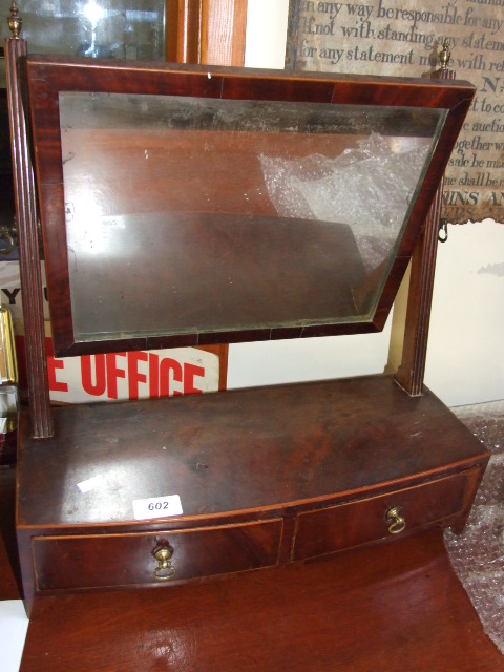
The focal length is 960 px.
required jaw opening for the reeded mirror support post at pixel x=27, y=235 ... 2.1 cm
the mirror glass at pixel x=233, y=209 camera distance ... 108.6 cm
the wooden upright post at pixel x=423, y=281 width (real) ... 2.9 cm
the reeded mirror support post at pixel x=27, y=235 maximum length ... 47.2 cm
the mahogany mirror frame at pixel x=234, y=90 depth (from camera) ... 98.5 cm
longest extent of the wooden upright post at pixel x=423, y=281 ... 45.6 cm
